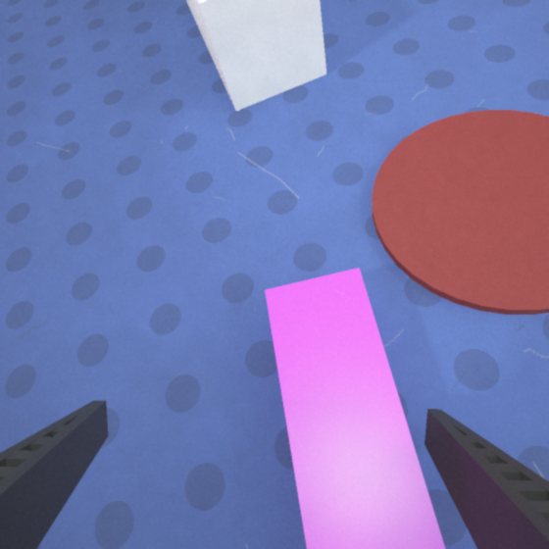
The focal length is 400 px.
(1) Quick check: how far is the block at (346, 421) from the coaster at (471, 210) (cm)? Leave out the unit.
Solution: 9.1
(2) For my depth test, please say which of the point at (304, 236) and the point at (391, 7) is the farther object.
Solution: point at (391, 7)
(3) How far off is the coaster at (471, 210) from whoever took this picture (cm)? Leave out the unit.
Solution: 14.6
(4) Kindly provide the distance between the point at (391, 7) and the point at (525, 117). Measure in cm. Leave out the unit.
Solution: 11.0
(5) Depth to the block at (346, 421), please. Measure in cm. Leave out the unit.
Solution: 10.8
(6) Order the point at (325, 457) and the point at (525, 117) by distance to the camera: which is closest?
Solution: point at (325, 457)
